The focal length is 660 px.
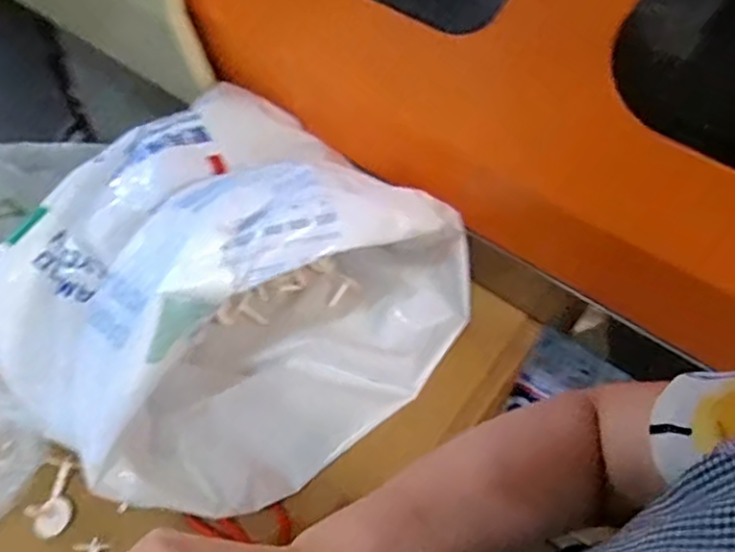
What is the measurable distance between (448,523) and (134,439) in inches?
12.59

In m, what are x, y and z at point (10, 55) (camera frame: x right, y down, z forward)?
(-1.084, -0.669, 2.008)

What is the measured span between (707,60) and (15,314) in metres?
0.628

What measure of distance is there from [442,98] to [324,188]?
14.5 centimetres

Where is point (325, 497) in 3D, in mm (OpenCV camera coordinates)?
(-42, 219, 650)

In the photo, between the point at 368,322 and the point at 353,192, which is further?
the point at 368,322

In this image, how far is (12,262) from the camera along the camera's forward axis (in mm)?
666

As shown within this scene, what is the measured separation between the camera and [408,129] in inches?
26.95

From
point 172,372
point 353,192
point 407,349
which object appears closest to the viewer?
point 353,192

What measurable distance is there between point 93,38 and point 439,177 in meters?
0.531

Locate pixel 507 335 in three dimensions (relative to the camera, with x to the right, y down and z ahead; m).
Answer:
(0.168, 0.071, 0.787)

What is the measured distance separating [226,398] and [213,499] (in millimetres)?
110

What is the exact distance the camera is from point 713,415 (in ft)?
1.062

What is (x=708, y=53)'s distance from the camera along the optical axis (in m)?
0.435

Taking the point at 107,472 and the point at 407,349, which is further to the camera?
the point at 407,349

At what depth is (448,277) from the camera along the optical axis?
0.736 meters

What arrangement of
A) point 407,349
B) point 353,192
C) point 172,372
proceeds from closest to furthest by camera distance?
point 353,192 < point 172,372 < point 407,349

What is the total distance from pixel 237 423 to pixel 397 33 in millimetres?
398

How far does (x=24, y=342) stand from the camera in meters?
0.626

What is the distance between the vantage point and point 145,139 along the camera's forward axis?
687mm

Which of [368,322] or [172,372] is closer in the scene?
[172,372]

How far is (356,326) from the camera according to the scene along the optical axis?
760mm

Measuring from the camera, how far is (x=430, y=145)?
67.7cm
